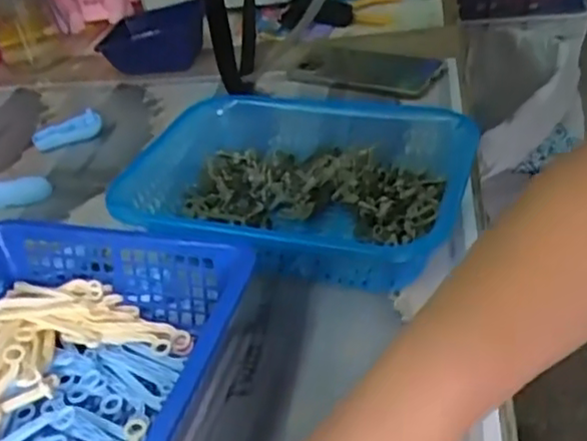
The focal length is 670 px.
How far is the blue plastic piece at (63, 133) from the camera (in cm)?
69.0
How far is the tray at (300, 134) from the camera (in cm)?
53.0
